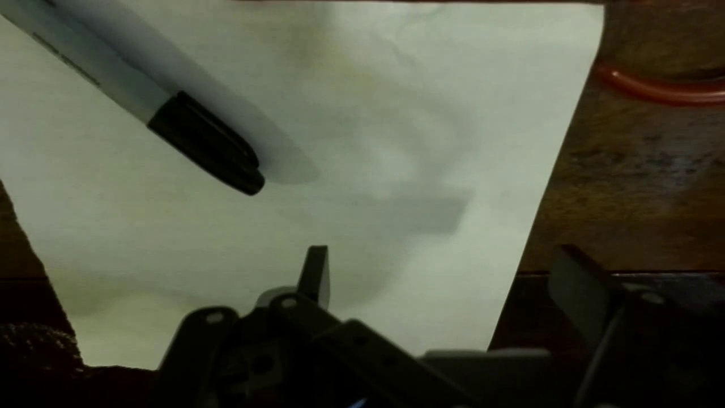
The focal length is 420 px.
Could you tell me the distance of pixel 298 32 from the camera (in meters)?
0.152

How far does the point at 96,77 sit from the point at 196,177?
0.059 metres

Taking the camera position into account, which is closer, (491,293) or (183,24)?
(183,24)

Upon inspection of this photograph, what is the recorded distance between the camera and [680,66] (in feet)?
0.505

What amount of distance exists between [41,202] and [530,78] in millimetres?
241

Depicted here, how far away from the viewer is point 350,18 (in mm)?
148

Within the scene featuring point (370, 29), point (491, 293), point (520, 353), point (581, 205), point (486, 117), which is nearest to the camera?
point (520, 353)

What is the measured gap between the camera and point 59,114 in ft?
0.588

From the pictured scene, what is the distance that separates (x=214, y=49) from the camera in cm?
15.8

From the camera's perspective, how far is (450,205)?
20.4 cm

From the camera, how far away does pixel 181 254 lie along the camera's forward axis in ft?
0.776

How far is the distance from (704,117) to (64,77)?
0.258 m

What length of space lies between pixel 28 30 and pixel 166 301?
17.4cm

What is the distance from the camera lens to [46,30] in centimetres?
14.5

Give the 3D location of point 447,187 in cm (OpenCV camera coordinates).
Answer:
(3.9, -0.9, 19.6)

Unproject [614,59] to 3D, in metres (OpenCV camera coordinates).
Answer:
(0.092, -0.054, 0.154)

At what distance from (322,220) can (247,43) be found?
0.093m

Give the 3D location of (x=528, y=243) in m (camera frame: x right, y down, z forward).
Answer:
(0.086, 0.020, 0.218)

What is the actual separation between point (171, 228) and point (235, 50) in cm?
11.2

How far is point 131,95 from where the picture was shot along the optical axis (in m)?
0.159

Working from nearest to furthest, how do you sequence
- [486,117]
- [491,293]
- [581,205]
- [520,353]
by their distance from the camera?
[520,353]
[486,117]
[581,205]
[491,293]

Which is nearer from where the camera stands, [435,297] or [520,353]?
[520,353]
